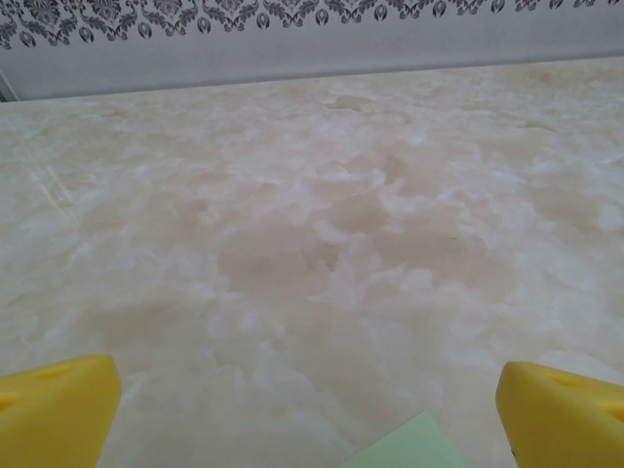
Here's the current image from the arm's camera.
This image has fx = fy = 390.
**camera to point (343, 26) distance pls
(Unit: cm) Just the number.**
38.5

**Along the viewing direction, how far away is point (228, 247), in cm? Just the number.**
23.6

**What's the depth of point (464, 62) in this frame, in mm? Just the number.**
417

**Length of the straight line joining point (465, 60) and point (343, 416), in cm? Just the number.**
40.1

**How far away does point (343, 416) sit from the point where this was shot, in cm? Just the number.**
16.7

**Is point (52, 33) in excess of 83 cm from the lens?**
No.

